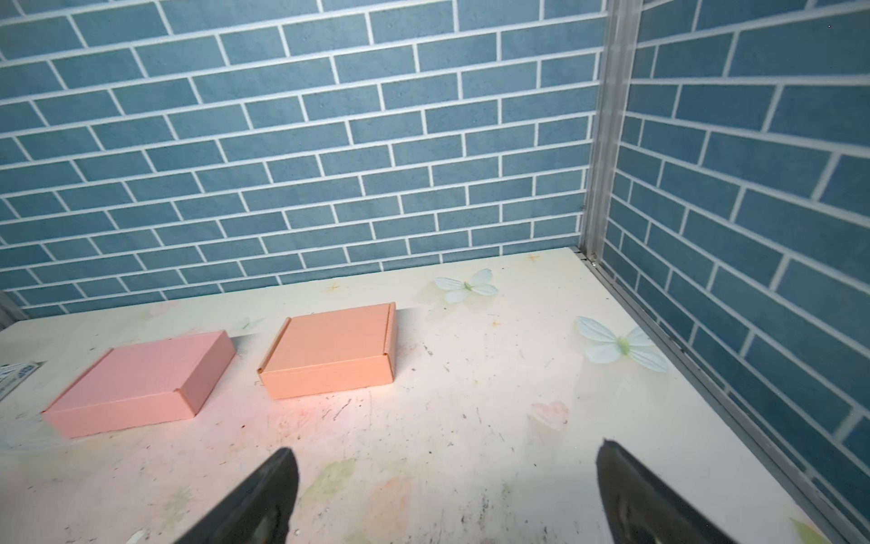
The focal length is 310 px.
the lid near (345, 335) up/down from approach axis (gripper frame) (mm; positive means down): 144
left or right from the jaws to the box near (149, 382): left
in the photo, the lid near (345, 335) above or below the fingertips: above
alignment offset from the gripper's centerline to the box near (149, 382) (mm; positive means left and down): 345, 173
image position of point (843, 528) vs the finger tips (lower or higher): lower
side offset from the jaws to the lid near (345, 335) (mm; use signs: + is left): 120
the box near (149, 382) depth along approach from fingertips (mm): 219
